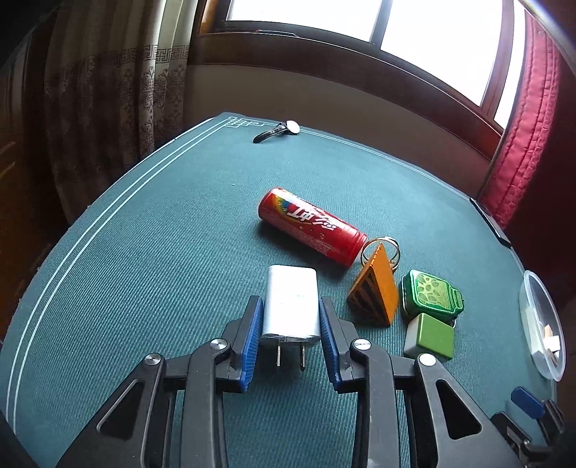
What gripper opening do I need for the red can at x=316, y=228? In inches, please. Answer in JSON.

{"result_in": 1.2}

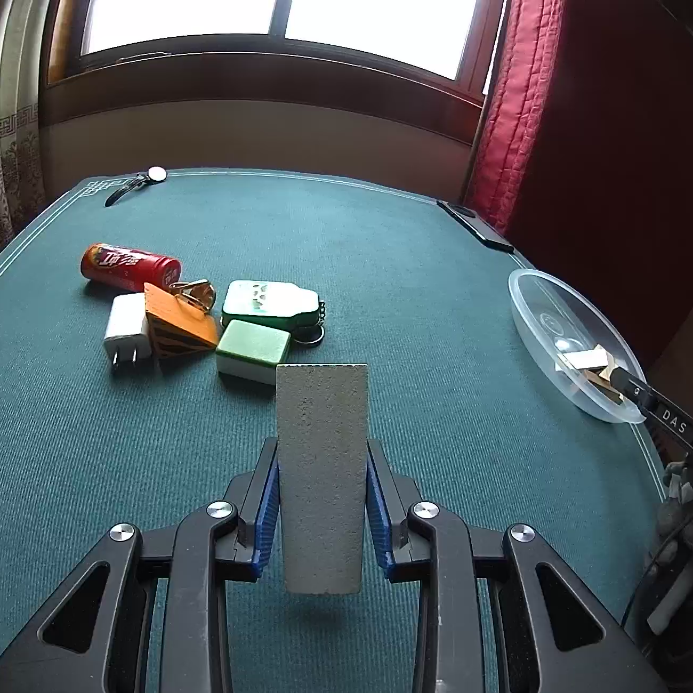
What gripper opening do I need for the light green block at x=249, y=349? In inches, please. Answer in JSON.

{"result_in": 1.5}

